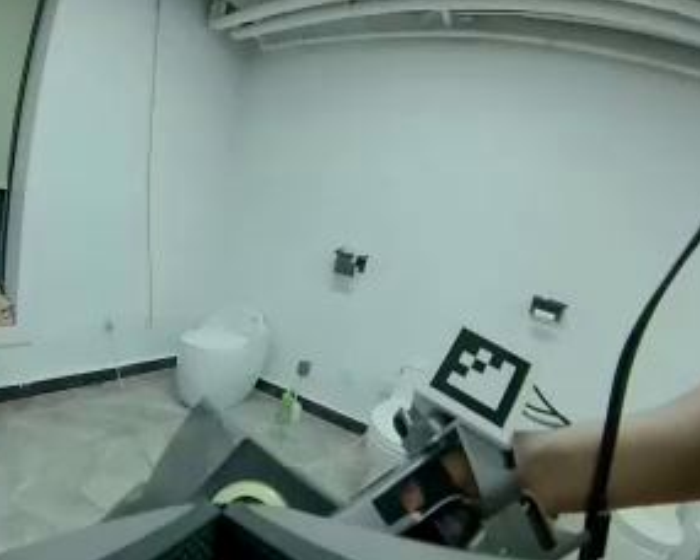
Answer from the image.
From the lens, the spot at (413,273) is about 2.24 meters away.
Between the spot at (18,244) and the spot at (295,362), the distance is 1.82 meters.
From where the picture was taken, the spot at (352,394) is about 2.31 meters away.
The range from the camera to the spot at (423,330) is 2.21 meters.
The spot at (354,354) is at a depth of 2.32 meters.
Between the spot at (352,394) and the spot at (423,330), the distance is 0.58 meters.
